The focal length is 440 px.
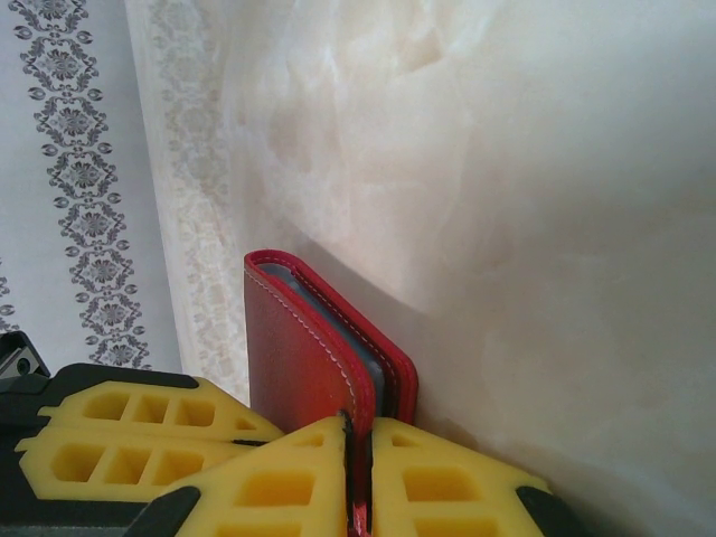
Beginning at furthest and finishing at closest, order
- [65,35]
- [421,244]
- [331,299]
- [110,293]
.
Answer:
[110,293]
[65,35]
[331,299]
[421,244]

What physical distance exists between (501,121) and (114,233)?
1.928 ft

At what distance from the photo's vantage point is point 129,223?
55.3 centimetres

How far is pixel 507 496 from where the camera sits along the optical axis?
60 mm

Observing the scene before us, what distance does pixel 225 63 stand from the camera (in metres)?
0.173

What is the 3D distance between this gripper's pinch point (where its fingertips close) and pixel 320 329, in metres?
0.025

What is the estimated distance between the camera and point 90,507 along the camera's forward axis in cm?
9.4

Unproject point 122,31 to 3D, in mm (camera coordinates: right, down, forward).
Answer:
(-271, -277, 500)

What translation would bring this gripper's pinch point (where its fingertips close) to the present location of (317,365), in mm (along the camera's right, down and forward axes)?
(-10, -14, 8)

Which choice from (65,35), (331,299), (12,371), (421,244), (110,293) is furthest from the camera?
(110,293)

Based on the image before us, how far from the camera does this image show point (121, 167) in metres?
0.535

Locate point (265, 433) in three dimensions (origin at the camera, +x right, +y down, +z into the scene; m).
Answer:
(-0.026, 0.045, 0.124)

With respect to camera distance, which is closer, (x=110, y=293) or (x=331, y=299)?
(x=331, y=299)

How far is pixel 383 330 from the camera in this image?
0.330ft

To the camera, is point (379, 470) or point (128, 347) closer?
point (379, 470)

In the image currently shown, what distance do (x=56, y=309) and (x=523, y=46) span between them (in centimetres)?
62.9

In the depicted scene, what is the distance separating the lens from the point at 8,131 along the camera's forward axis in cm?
47.7

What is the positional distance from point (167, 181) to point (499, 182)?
14.87 inches

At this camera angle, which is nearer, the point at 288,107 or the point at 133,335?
the point at 288,107

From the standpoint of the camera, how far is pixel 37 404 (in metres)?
0.116

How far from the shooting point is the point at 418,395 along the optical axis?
0.302ft

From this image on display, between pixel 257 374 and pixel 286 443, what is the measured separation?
75mm

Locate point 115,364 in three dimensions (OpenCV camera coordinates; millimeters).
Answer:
(-327, 123, 589)

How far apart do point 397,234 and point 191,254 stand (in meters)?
0.275

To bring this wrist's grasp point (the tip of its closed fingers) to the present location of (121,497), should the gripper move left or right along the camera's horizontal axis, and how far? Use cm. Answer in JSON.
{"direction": "left", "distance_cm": 5.4}

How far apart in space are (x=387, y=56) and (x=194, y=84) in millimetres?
180

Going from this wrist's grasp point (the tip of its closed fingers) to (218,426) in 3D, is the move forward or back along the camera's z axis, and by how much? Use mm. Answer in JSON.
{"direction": "forward", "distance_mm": 29}
